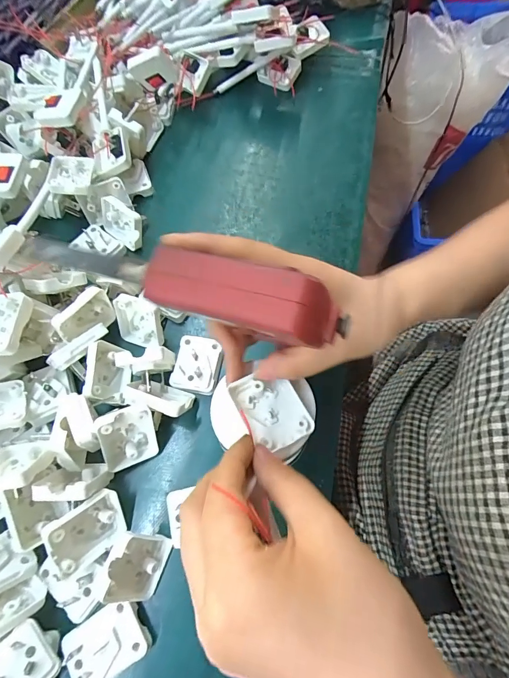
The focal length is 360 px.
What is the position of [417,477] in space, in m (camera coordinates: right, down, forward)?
(0.130, 0.111, 0.288)

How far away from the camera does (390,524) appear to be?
0.292 m

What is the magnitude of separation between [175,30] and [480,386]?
0.519 metres

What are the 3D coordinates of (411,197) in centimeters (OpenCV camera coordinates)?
(39.9, -35.8, 91.3)

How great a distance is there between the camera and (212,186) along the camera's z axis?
39.3cm

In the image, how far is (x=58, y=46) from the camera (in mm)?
429

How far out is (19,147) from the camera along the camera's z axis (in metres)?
0.399

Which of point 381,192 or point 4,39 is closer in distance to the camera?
point 4,39

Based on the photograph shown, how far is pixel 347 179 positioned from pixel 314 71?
0.615 feet

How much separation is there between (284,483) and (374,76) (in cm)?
51.8

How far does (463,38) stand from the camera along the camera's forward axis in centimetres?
72.5

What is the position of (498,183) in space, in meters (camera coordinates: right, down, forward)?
(0.741, -0.472, 1.093)

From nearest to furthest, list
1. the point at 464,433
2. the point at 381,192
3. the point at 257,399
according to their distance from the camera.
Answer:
1. the point at 464,433
2. the point at 257,399
3. the point at 381,192

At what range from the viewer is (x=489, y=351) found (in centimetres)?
18.6

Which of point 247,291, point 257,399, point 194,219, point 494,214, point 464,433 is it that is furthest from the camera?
point 194,219

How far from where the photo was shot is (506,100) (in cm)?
97.9

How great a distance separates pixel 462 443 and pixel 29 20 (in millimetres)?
605

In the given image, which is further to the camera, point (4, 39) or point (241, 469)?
point (4, 39)

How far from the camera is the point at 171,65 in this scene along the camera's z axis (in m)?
0.384

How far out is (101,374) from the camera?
0.970ft

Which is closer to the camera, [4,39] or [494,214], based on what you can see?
[494,214]

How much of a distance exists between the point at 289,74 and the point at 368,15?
0.176 metres
